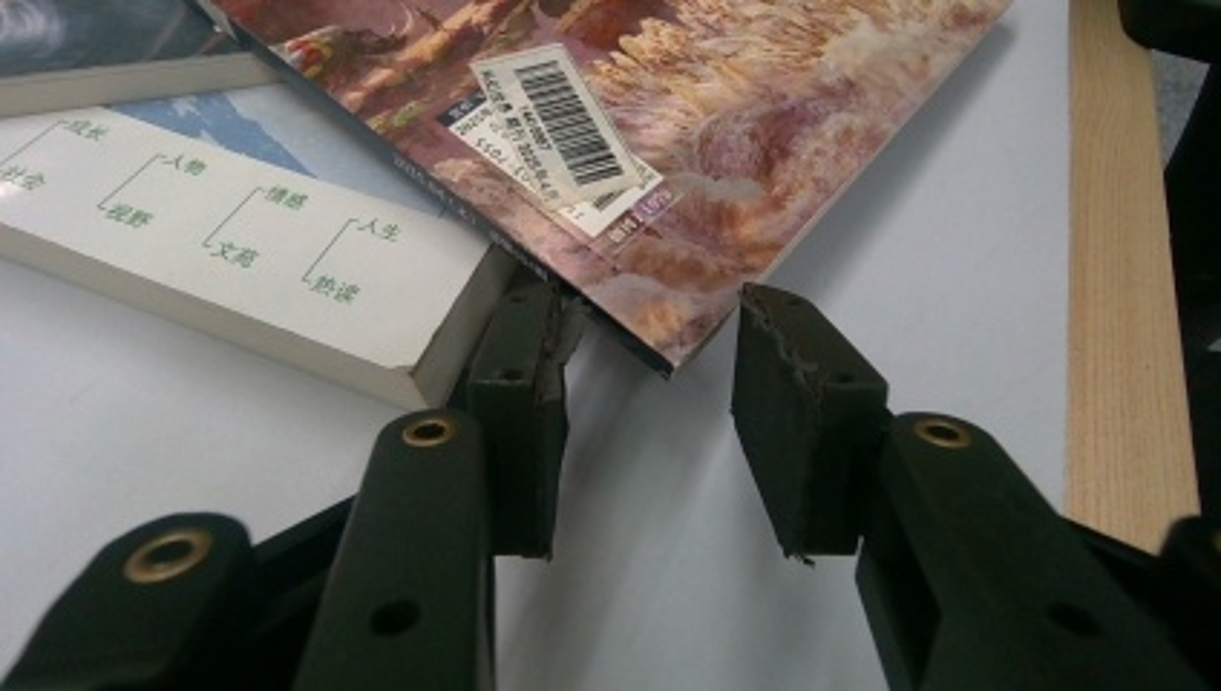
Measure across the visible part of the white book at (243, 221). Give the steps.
Physical span ≈ 3.4 cm
Opposite edges: (203, 329), (265, 164)
Span in the image = √((265 − 203)² + (329 − 164)²) = 176 px
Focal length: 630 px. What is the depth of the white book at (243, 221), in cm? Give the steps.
Depth = focal length × physical span ÷ span in the image = 630 × 3.4 ÷ 176 = 12.2 cm
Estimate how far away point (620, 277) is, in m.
0.10
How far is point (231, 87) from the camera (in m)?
0.13
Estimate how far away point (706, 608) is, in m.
0.10
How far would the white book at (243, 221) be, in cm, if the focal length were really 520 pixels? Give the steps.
Depth = focal length × physical span ÷ span in the image = 520 × 3.4 ÷ 176 = 10.0 cm
